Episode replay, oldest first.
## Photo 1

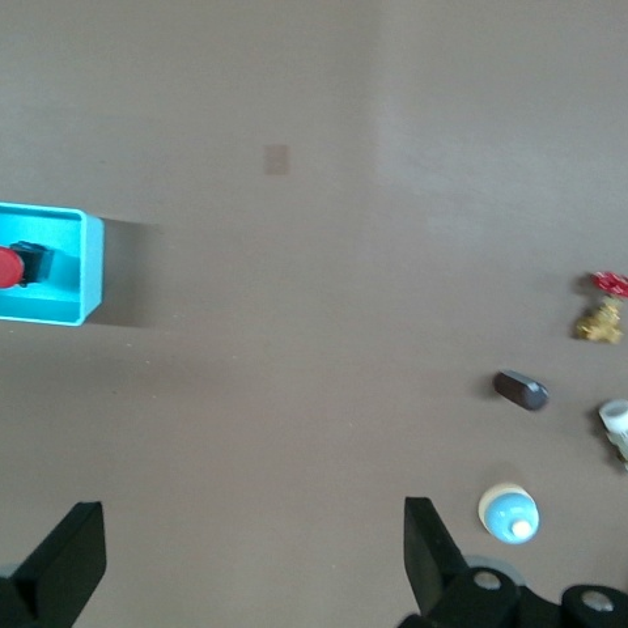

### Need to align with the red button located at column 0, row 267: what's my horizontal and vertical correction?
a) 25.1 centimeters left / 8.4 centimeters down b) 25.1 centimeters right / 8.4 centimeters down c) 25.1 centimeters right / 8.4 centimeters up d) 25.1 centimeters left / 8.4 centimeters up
d) 25.1 centimeters left / 8.4 centimeters up

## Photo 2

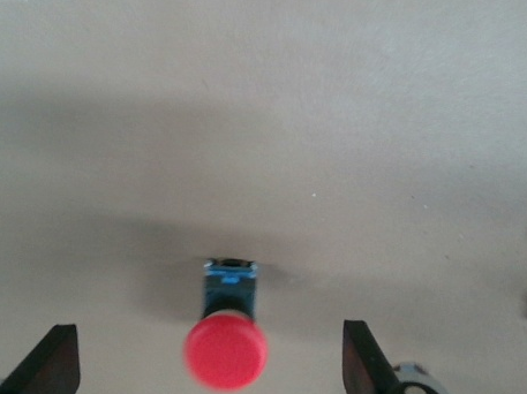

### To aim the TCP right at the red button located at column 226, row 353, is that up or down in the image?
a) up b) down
b) down

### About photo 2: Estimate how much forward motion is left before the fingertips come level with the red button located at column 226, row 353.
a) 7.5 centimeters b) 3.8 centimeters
b) 3.8 centimeters

